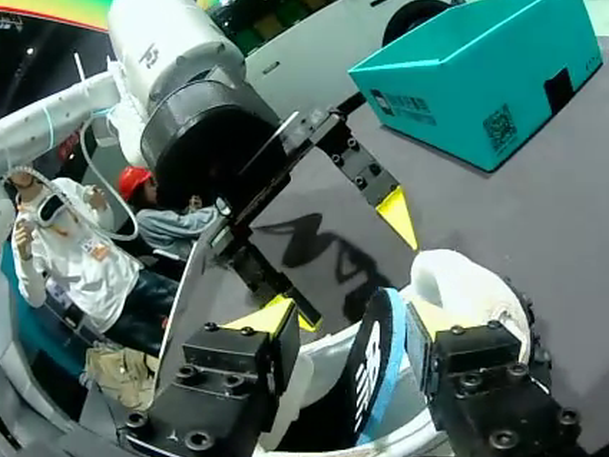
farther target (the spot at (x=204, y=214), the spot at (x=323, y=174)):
The spot at (x=204, y=214)
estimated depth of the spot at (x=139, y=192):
1.629 m
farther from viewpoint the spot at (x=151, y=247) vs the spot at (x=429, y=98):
The spot at (x=151, y=247)
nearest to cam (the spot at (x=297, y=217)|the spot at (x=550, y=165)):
The spot at (x=550, y=165)
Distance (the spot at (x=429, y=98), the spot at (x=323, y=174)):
0.341 m
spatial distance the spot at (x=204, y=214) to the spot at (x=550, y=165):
1.697 m
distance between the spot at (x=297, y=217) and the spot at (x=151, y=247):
1.450 m
